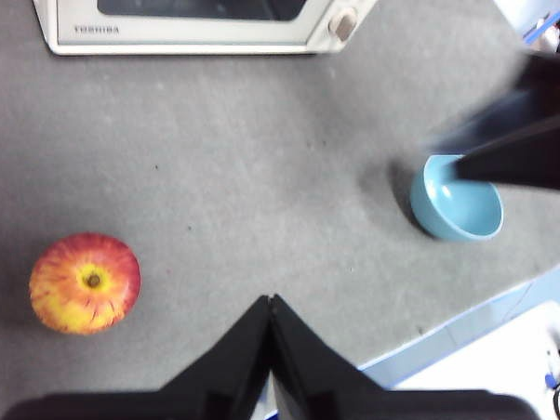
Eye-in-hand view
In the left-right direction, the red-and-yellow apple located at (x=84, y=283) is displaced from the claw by 12.6 cm left.
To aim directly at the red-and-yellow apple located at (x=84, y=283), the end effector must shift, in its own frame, down.
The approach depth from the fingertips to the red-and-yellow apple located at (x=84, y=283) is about 15.0 cm.
